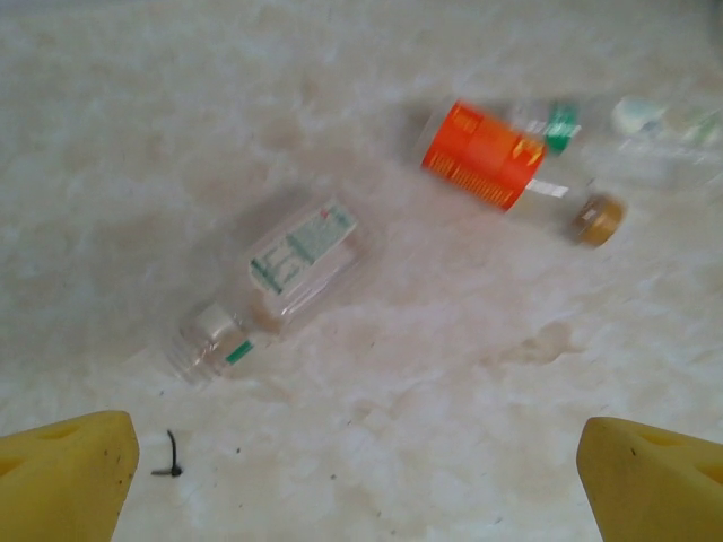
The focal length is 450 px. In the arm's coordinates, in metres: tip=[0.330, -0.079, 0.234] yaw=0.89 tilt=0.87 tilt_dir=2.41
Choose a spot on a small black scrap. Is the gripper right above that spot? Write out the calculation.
Small black scrap: pixel (175, 470)
Where the gripper would land: (336, 457)
Gap right in the image ≈ -0.105 m
Gap up in the image ≈ -0.009 m
Image right, in the arm's axes = (cos(yaw), sin(yaw)) = (cos(0.89), sin(0.89)) = (0.629, 0.777)
Image up, in the arm's axes = (-sin(yaw), cos(yaw)) = (-0.777, 0.629)
Move = gap right · image right + gap up · image up = -0.105 · (0.629, 0.777) + (-0.009) · (-0.777, 0.629) = (-0.059, -0.087) m
New position = tip + move = (0.330, -0.079) + (-0.059, -0.087) = (0.271, -0.166) m
Distance to move = √((-0.059)² + (-0.087)²) = 0.105 m
Lined up (within 0.02 m)? 0.105 ≥ 0.02, so no
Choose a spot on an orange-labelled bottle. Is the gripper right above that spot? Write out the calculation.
Orange-labelled bottle: pixel (491, 156)
Where the gripper would land: (336, 457)
Gap right in the image ≈ 0.105 m
Gap up in the image ≈ 0.197 m
Image right, in the arm's axes = (cos(yaw), sin(yaw)) = (cos(0.89), sin(0.89)) = (0.629, 0.777)
Image up, in the arm's axes = (-sin(yaw), cos(yaw)) = (-0.777, 0.629)
Move = gap right · image right + gap up · image up = 0.105 · (0.629, 0.777) + 0.197 · (-0.777, 0.629) = (-0.087, 0.205) m
New position = tip + move = (0.330, -0.079) + (-0.087, 0.205) = (0.243, 0.126) m
Distance to move = √((-0.087)² + 0.205²) = 0.223 m
Lined up (within 0.02 m)? 0.223 ≥ 0.02, so no
